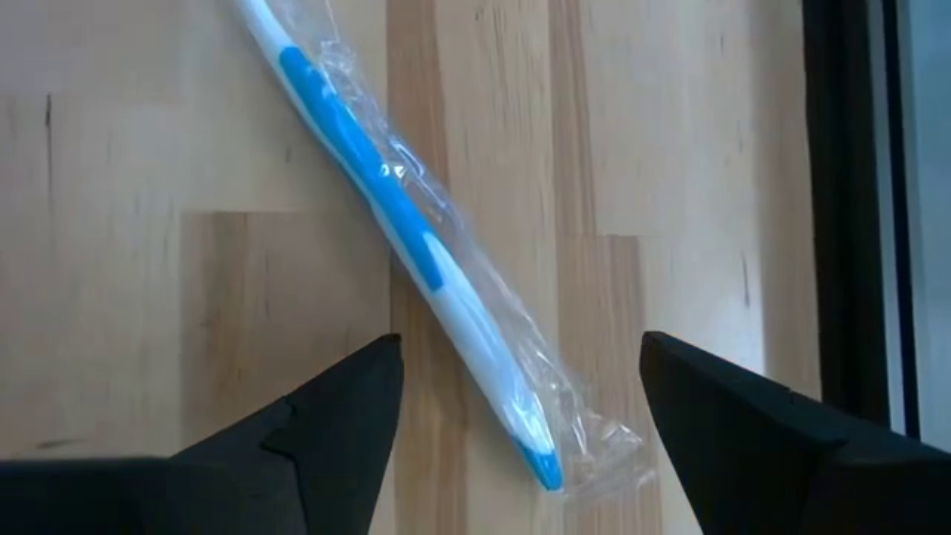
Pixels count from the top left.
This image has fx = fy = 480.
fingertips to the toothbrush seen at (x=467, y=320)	1.6 cm
